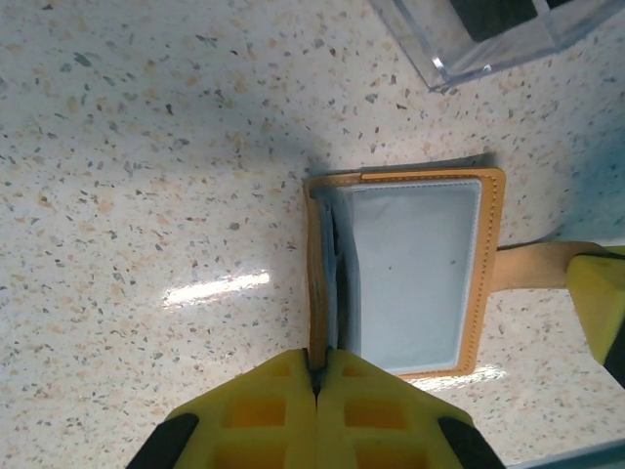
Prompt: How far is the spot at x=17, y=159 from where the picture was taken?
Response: It's about 5.1in away.

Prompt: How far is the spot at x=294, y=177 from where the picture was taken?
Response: It's about 5.7in away.

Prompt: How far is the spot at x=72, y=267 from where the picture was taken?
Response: It's about 5.8in away.

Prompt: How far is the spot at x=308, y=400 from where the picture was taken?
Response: It's about 2.6in away.

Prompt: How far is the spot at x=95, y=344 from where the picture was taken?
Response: It's about 6.3in away.

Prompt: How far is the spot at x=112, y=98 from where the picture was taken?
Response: It's about 5.0in away.

